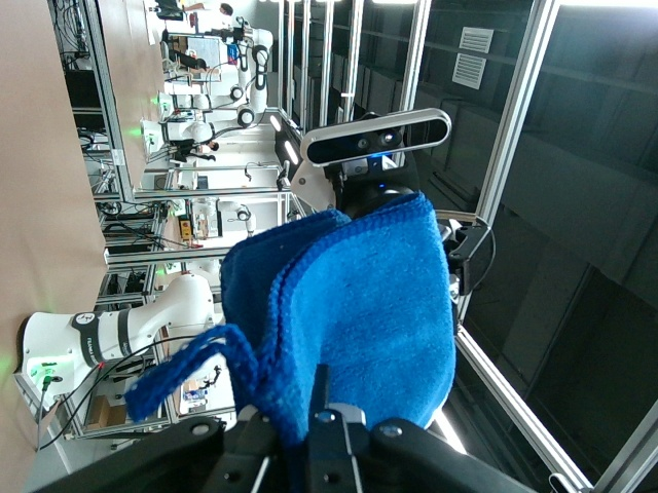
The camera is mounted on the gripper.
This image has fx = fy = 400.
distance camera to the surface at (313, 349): 0.152 metres.
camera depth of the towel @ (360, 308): 0.167 metres.
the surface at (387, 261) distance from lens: 0.170 metres.
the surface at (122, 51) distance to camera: 2.174 metres.
